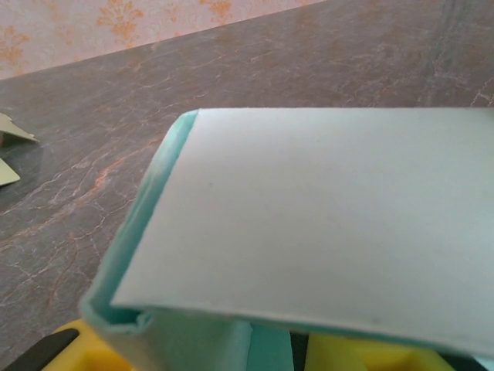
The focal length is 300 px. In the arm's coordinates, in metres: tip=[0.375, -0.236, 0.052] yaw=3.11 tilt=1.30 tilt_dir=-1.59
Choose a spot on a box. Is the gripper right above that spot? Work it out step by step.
Box: at (325, 209)
Going straight down, the gripper lands at: (247, 298)
Offset right in the image ≈ 0.018 m
Offset up in the image ≈ -0.006 m, after correcting for the viewing angle (in raw pixels, the point is above the landing spot)
Image right, in the arm's axes = (cos(yaw), sin(yaw)) = (cos(3.11), sin(3.11)) = (-1.000, 0.032)
Image up, in the arm's axes = (-sin(yaw), cos(yaw)) = (-0.032, -1.000)
Move = offset right × image right + offset up × image up = 0.018 × (-1.000, 0.032) + (-0.006) × (-0.032, -1.000) = (-0.018, 0.007) m
New position = tip + move = (0.375, -0.236) + (-0.018, 0.007) = (0.357, -0.229) m
Length of the move = √((-0.018)² + 0.007²) = 0.019 m
Lined up (within 0.02 m)? 0.019 < 0.02, so yes
